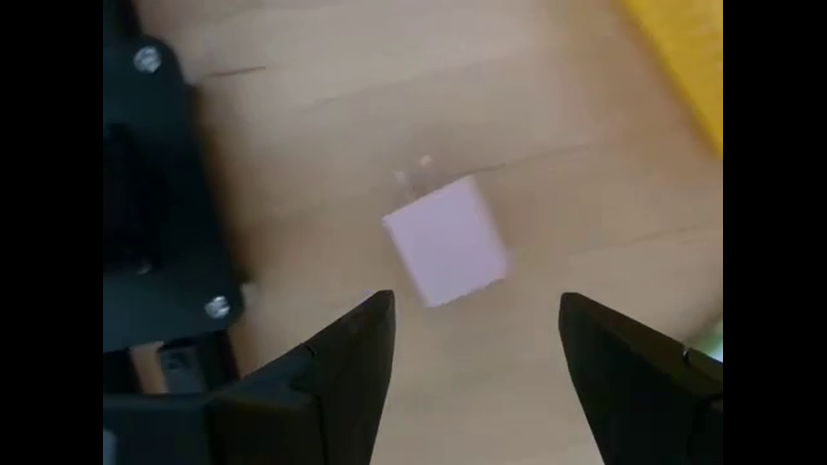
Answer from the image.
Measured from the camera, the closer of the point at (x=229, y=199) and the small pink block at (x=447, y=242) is the small pink block at (x=447, y=242).
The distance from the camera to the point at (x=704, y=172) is 19 centimetres.
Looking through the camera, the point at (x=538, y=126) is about 19 centimetres away.
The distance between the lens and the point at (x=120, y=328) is 19 centimetres.
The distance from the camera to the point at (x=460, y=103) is 19 centimetres.
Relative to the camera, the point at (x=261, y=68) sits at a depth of 19 centimetres.
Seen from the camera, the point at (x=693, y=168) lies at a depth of 19 centimetres.
